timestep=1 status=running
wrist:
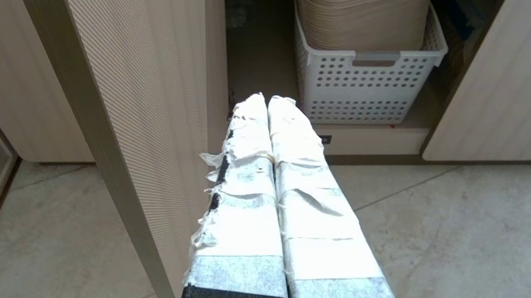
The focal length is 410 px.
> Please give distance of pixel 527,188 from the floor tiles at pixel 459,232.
~202 millimetres
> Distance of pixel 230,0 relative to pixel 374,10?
~548 millimetres
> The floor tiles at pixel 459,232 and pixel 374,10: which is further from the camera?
the floor tiles at pixel 459,232
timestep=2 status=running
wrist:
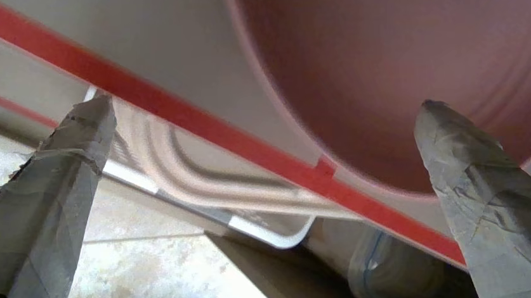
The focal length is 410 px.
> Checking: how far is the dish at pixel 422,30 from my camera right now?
~182 millimetres
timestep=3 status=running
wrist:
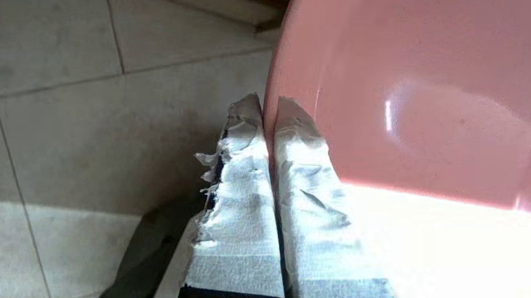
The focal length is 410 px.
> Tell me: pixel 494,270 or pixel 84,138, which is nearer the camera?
pixel 494,270
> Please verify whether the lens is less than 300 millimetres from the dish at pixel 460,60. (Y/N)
Y
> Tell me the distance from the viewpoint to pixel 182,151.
~676 millimetres
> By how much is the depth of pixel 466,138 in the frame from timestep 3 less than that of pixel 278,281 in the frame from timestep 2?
303 millimetres
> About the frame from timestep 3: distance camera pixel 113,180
~636 millimetres
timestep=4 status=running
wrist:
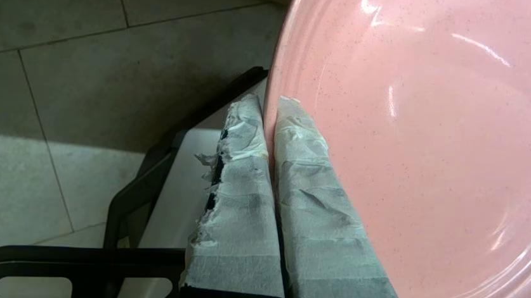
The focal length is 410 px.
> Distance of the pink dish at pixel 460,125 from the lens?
~179 millimetres
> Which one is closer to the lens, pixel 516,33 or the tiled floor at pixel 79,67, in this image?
pixel 516,33
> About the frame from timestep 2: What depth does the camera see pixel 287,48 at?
~147 millimetres
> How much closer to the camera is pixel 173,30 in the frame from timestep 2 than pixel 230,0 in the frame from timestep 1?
1010 millimetres
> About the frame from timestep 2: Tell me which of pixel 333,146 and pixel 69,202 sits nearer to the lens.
pixel 69,202
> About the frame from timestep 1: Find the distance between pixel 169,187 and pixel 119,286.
~523 millimetres
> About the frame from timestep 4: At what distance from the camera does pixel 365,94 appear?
~161 millimetres
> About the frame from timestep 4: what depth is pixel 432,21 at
~164 millimetres
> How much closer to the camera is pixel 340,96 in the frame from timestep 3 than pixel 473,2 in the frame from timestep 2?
44 millimetres
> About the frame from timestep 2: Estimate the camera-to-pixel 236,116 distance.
~149 millimetres
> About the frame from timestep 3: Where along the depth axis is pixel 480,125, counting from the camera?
~178 millimetres
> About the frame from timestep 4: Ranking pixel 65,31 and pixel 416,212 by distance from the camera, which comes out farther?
pixel 65,31
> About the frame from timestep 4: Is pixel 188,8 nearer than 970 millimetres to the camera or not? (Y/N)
Y
